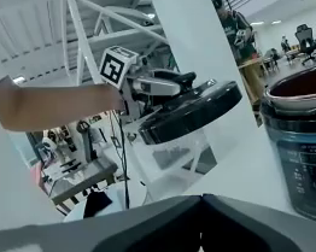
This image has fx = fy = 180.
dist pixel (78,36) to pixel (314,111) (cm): 102.2
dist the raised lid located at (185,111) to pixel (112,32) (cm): 98.6
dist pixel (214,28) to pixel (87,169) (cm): 171.5
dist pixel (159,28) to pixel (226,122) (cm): 71.0
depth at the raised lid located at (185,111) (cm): 30.3
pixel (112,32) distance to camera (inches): 41.5
